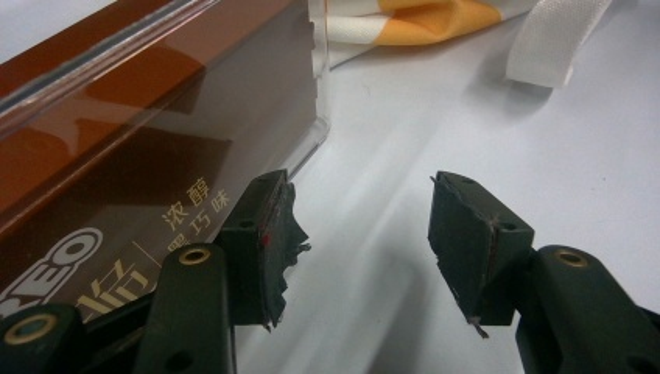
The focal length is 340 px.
Operator: distance from camera to the brown box seen at [117, 147]? [meters] Leave out the unit.
Robot: 0.070
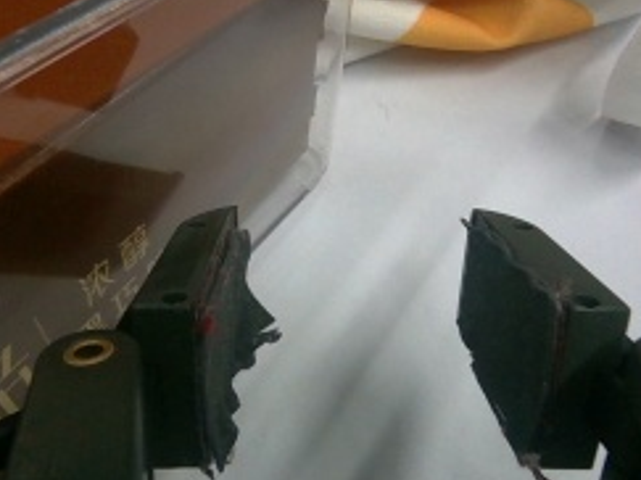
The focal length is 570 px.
Operator: distance from camera to the box seen at [6, 146]? [meters] Leave out the unit.
Robot: 0.071
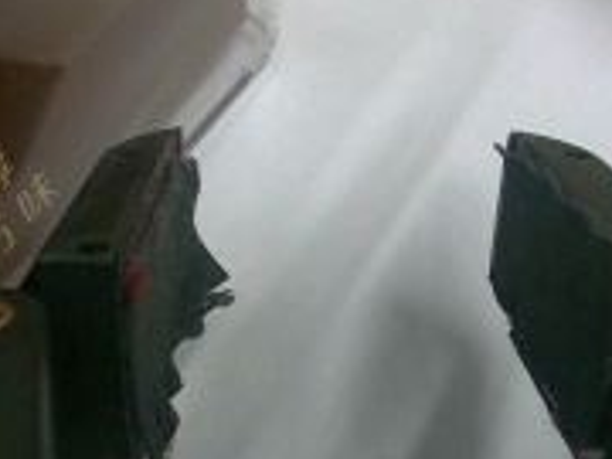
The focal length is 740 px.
Operator: distance from camera to the spot at [399, 181]? [meters] Leave out the unit.
Robot: 0.134
